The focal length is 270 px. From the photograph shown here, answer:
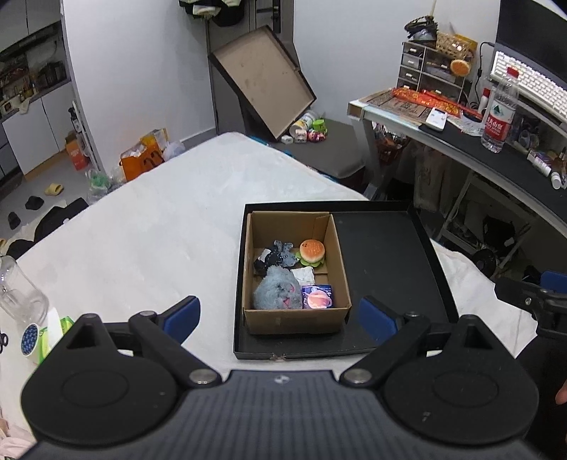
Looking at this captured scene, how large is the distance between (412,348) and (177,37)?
1.825m

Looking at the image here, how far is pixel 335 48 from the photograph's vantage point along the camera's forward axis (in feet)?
2.971

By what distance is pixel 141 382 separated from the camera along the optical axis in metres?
0.050

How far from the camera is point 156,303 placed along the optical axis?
1.440 ft

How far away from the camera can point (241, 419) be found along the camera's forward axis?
4.4 centimetres

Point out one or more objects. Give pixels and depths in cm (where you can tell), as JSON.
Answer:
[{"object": "glass bottle", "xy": [19, 294]}, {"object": "black tray", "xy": [387, 255], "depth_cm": 52.1}, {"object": "open flat box", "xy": [263, 81], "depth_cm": 87.1}, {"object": "white bed", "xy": [149, 240], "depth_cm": 55.2}, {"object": "dark stitched plush", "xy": [275, 256], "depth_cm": 45.1}, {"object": "burger toy", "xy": [312, 251], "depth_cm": 47.9}]

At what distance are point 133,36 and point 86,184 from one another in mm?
1054

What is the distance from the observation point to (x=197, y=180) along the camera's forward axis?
2.340ft

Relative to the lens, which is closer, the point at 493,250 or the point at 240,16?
the point at 493,250

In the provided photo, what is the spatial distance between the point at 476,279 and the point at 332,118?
93.2 centimetres

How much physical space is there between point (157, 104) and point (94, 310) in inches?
56.14

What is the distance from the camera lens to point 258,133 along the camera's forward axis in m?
0.916

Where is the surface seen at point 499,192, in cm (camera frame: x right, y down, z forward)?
(65.8, -11.7, 60.0)

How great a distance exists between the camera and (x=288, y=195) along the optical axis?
2.151 ft

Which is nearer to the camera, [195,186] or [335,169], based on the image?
[195,186]

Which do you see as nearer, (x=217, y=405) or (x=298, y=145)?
(x=217, y=405)

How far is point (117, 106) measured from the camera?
121.0 centimetres

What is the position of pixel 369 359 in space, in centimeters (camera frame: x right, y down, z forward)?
(2.4, 3.6, 6.6)
